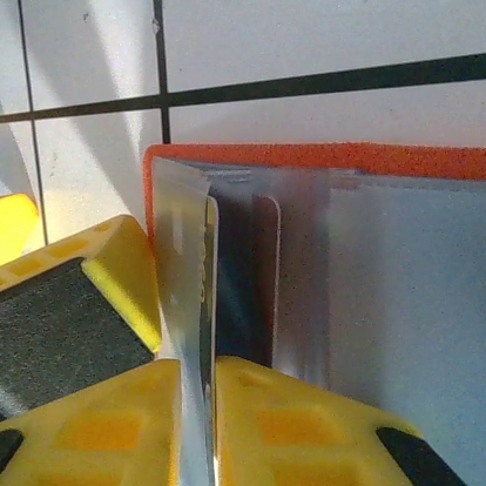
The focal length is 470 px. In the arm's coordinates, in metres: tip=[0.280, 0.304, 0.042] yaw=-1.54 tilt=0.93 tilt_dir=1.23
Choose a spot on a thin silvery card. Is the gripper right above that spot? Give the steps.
Thin silvery card: at (188, 264)
Going straight down, the gripper lands at: (268, 349)
Offset right in the picture ≈ -0.020 m
Offset up in the picture ≈ 0.018 m
Picture right, in the arm's axes = (cos(yaw), sin(yaw)) = (cos(-1.54), sin(-1.54)) = (0.031, -1.000)
Picture up, in the arm's axes = (-sin(yaw), cos(yaw)) = (1.000, 0.031)
Move = offset right × picture right + offset up × picture up = -0.020 × (0.031, -1.000) + 0.018 × (1.000, 0.031) = (0.017, 0.021) m
Goal = tip + move = (0.280, 0.304) + (0.017, 0.021) = (0.297, 0.325) m
Length of the move = √(0.017² + 0.021²) = 0.027 m
Lined up (within 0.02 m)? 0.027 ≥ 0.02, so no
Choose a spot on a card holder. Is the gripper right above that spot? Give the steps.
Card holder: at (350, 162)
Going straight down, the gripper lands at: (268, 349)
Offset right in the picture ≈ 0.016 m
Offset up in the picture ≈ 0.044 m
Picture right, in the arm's axes = (cos(yaw), sin(yaw)) = (cos(-1.54), sin(-1.54)) = (0.031, -1.000)
Picture up, in the arm's axes = (-sin(yaw), cos(yaw)) = (1.000, 0.031)
Move = offset right × picture right + offset up × picture up = 0.016 × (0.031, -1.000) + 0.044 × (1.000, 0.031) = (0.044, -0.015) m
Goal = tip + move = (0.280, 0.304) + (0.044, -0.015) = (0.324, 0.289) m
Length of the move = √(0.044² + (-0.015)²) = 0.046 m
Lined up (within 0.02 m)? 0.046 ≥ 0.02, so no
